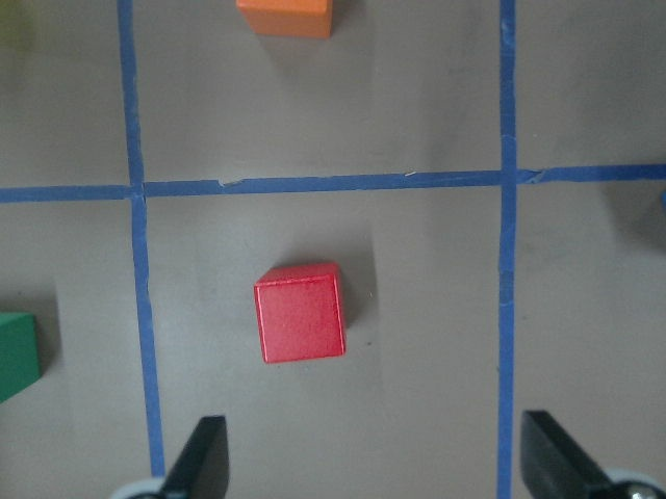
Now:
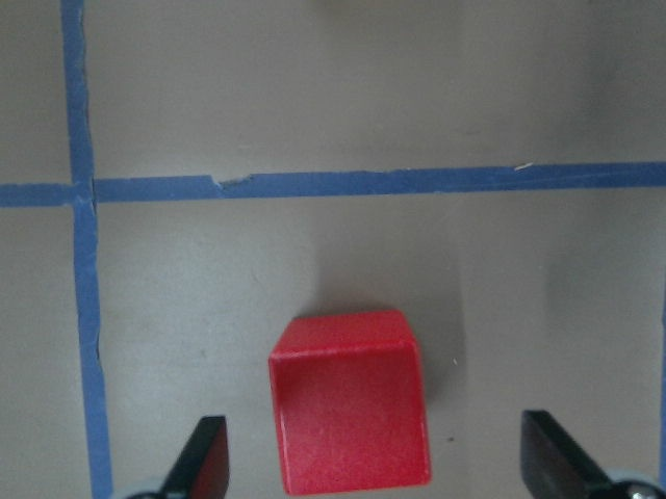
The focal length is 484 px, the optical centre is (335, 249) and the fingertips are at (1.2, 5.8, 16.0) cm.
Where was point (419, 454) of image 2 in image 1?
[338, 338]
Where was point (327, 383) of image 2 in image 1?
[286, 299]
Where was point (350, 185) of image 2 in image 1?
[304, 185]
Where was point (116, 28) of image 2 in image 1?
[157, 88]
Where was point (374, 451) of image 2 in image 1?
[313, 337]
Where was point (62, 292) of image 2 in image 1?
[124, 254]
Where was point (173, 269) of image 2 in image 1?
[194, 239]
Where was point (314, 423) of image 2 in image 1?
[279, 321]
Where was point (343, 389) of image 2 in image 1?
[295, 302]
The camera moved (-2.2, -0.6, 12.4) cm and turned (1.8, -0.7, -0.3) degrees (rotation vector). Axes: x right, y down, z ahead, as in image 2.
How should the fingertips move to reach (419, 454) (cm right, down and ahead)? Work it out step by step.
Match in image 1: (338, 338)
Lens distortion: small
Without the rotation = (338, 338) rotated by (-1.8, 0.7, 0.3) degrees = (343, 354)
Disparity in y = 354 - 454 = -100 px
Pixels from centre = 354 - 249 = 105 px
Depth = (focal length * move down - pixels from centre * move ahead) / disparity = (484 * (-0.6) - 105 * 12.4) / (-100) = (-290.4 - 1302) / (-100) = -1592.4 / (-100) = 15.9 cm
Right of the camera = (x - centre x) * depth / focal length = (419 - 335) * 15.9 / 484 = 2.8 cm
Down from the camera = (y - centre y) * depth / focal length = (454 - 249) * 15.9 / 484 = 6.7 cm
From the fingertips = (right, down, depth) - fingertips = (2.8, 6.7, 15.9) - (1.2, 5.8, 16.0) = (1.6, 0.9, -0.1) cm
Between the fingers? maybe
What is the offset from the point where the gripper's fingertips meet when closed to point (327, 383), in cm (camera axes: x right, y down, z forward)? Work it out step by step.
Match in image 1: (286, 299)
Lens distortion: small
Without the rotation = (286, 299) rotated by (-1.8, 0.7, 0.3) degrees = (291, 314)
Disparity in y = 314 - 383 = -69 px
Pixels from centre = 314 - 249 = 65 px
Depth = (focal length * move down - pixels from centre * move ahead) / disparity = (484 * (-0.6) - 65 * 12.4) / (-69) = (-290.4 - 806) / (-69) = -1096.4 / (-69) = 15.9 cm
Right of the camera = (x - centre x) * depth / focal length = (327 - 335) * 15.9 / 484 = -0.3 cm
Down from the camera = (y - centre y) * depth / focal length = (383 - 249) * 15.9 / 484 = 4.4 cm
From the fingertips = (right, down, depth) - fingertips = (-0.3, 4.4, 15.9) - (1.2, 5.8, 16.0) = (-1.5, -1.4, -0.1) cm
Between the fingers? maybe
